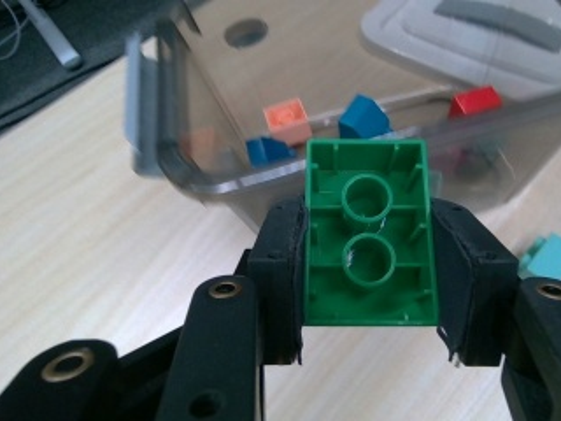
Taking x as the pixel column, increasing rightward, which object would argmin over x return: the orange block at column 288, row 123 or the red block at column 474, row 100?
the orange block

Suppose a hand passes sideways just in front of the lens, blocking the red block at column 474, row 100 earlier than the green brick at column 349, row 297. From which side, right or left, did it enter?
right

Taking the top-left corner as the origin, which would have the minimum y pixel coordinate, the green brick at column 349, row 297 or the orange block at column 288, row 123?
the orange block

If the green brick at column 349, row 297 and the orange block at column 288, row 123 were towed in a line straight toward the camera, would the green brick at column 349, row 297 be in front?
yes

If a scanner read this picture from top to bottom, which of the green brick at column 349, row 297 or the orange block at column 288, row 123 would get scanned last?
the green brick

